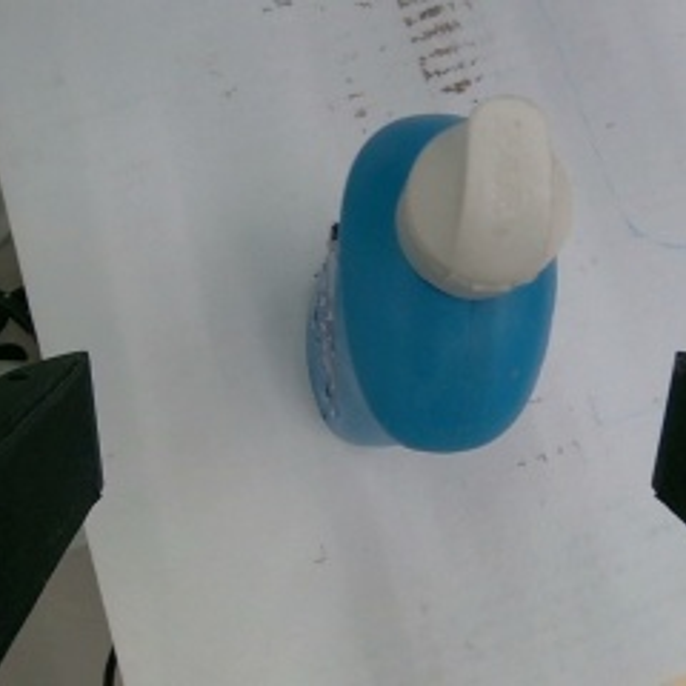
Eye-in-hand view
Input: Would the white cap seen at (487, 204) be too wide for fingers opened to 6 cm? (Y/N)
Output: N
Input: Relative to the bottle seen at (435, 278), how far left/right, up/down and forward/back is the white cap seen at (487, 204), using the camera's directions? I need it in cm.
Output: right: 0.7 cm, then up: 1.2 cm, then back: 1.4 cm
